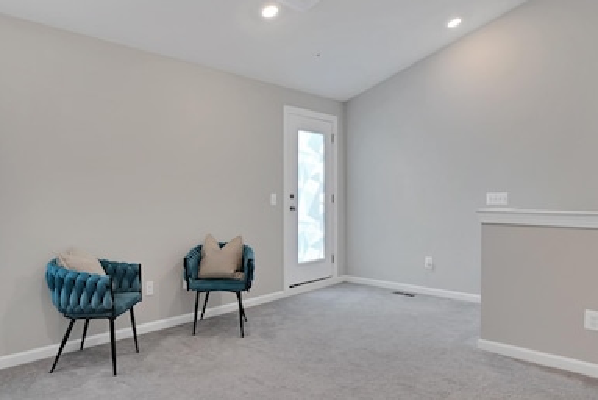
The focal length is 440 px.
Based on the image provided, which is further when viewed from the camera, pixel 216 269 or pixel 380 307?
pixel 380 307

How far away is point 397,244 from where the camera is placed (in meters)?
5.62

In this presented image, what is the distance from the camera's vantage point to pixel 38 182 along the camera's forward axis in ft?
9.52

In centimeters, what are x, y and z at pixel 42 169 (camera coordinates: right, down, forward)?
(-185, -22, 293)

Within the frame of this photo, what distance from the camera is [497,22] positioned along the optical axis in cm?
495

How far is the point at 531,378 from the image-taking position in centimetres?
314

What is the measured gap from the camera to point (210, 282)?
144 inches

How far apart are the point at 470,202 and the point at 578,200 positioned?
3.06ft

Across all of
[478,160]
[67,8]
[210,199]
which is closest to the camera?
[67,8]

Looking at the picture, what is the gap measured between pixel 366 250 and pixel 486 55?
262cm

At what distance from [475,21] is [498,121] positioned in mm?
1065

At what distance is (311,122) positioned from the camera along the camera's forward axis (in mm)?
5465

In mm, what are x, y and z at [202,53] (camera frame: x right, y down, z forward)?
(-899, -1334, 3901)

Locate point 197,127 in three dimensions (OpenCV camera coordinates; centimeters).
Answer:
(-98, -69, 405)

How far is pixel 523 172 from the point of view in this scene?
4.86 metres

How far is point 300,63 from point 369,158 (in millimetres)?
1758

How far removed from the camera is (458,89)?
17.0 feet

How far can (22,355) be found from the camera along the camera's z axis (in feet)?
9.24

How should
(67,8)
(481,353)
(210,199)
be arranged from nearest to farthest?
(67,8), (481,353), (210,199)

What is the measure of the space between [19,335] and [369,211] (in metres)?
4.20

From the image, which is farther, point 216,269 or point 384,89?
point 384,89

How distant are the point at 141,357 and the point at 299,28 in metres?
3.03

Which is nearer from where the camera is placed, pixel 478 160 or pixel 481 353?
pixel 481 353
